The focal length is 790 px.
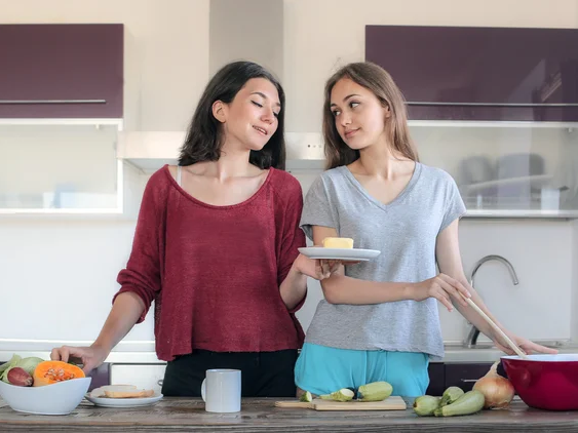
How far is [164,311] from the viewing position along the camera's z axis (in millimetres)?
2136

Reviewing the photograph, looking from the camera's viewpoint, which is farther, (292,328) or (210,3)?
(210,3)

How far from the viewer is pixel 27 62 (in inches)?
137

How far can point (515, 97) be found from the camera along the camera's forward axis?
352 centimetres

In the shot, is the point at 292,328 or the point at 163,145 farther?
the point at 163,145

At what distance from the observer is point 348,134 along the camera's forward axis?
214 centimetres

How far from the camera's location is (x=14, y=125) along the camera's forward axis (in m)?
3.56

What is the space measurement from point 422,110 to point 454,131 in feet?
0.67

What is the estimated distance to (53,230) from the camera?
3924mm

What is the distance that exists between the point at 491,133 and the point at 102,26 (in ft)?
5.94

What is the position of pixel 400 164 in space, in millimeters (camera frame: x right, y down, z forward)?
(306, -142, 2165)

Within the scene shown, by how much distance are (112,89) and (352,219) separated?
1800mm

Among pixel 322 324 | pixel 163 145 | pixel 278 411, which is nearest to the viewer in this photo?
pixel 278 411

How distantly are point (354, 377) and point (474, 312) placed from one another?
14.0 inches

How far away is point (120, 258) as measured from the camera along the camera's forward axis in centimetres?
390

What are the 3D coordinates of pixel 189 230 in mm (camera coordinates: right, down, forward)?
(-269, 37, 2133)

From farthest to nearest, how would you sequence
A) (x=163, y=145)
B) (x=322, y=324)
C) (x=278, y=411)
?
1. (x=163, y=145)
2. (x=322, y=324)
3. (x=278, y=411)

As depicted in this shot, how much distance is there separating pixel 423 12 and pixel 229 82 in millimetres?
1954

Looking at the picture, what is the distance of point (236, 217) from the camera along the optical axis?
2145mm

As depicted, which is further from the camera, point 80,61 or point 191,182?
point 80,61

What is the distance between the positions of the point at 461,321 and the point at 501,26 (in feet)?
4.86

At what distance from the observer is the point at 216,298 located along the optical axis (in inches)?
82.6

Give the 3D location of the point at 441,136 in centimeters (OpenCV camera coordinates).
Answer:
(69, -36, 359)
